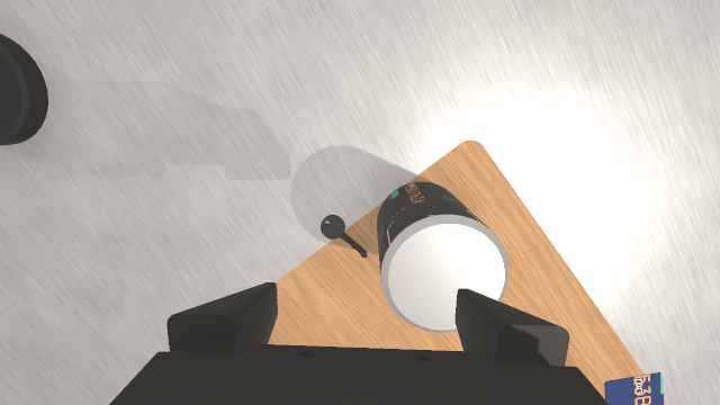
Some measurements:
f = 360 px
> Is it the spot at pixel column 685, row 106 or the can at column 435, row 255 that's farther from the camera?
The spot at pixel column 685, row 106.
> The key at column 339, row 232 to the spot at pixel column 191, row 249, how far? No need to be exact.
13 cm.
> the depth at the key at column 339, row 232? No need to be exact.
31 cm.
